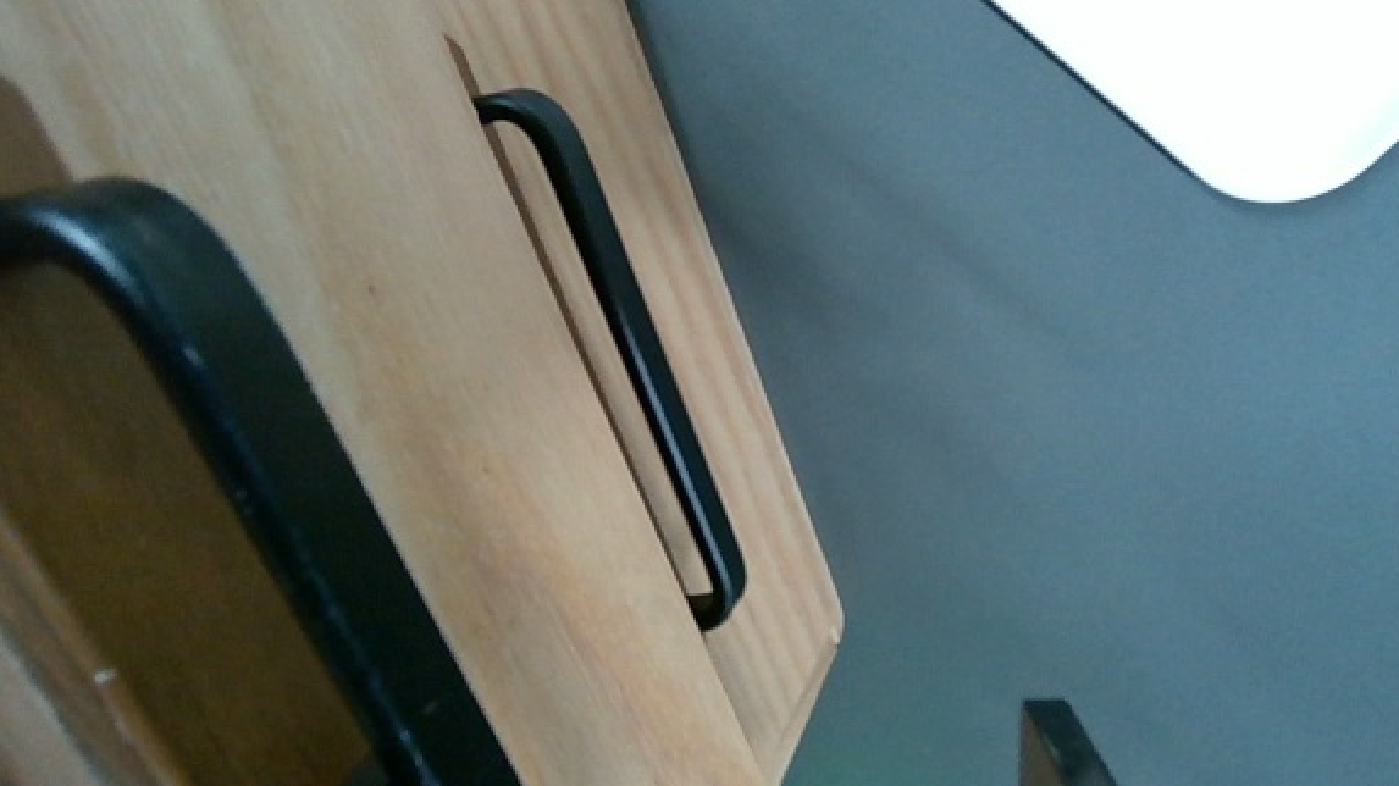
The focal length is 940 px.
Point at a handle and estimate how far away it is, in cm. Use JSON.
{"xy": [528, 111], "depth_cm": 24.6}
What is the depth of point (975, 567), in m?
0.409
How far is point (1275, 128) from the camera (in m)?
0.298
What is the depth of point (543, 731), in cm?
16.8
